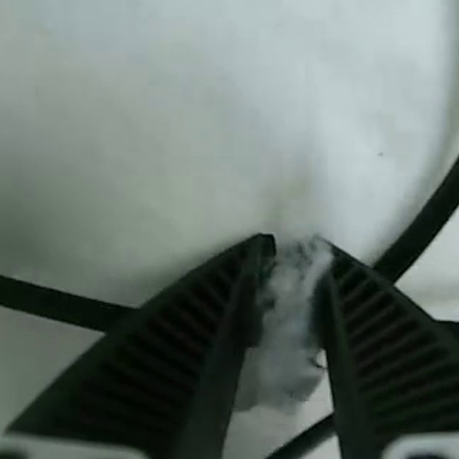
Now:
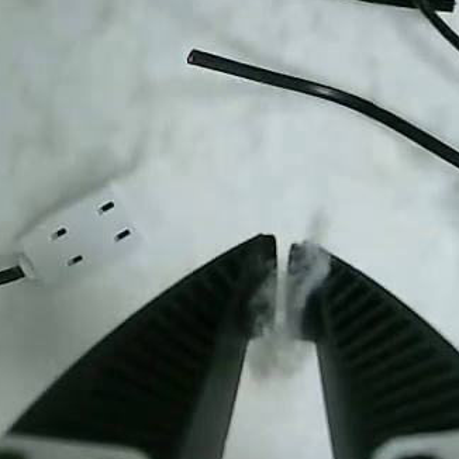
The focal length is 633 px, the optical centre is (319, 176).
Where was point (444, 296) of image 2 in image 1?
out of view
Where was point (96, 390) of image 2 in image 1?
on the gripper
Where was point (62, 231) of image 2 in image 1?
out of view
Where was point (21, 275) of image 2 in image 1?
out of view
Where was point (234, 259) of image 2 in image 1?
on the gripper
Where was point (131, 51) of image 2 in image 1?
hidden
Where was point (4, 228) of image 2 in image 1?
out of view
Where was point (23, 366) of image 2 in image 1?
out of view
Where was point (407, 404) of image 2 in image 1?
on the gripper
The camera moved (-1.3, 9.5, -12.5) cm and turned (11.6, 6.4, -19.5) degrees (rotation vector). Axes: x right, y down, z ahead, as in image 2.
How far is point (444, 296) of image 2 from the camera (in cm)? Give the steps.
In image 1: out of view, so can't triangulate
Estimated depth ≈ 25.6 cm
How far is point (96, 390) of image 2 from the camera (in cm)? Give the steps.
In image 1: it moves with the camera, so can't triangulate
Estimated depth ≈ 9.0 cm
